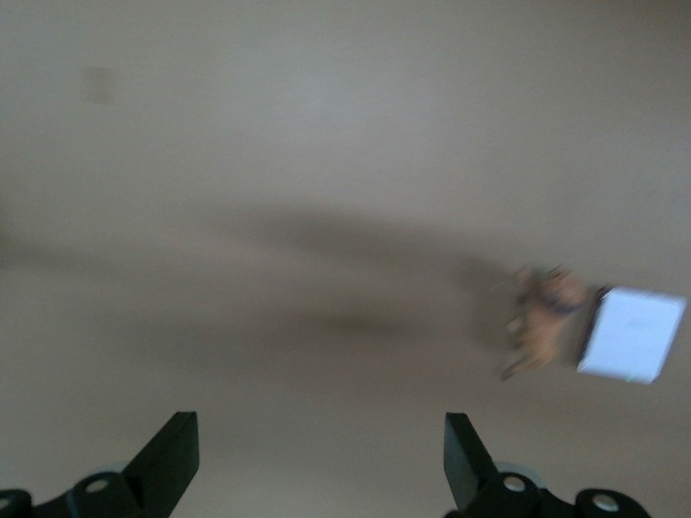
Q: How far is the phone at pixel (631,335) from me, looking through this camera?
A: 407 millimeters.
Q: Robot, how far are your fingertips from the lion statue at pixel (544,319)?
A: 292 millimeters.
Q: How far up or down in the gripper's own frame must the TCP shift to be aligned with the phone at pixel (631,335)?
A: Down 29 millimeters.
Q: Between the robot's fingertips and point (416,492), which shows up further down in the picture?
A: Point (416,492).
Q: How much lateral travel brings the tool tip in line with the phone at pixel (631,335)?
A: Right 287 millimeters.
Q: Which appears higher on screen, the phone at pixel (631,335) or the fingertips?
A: The phone at pixel (631,335).
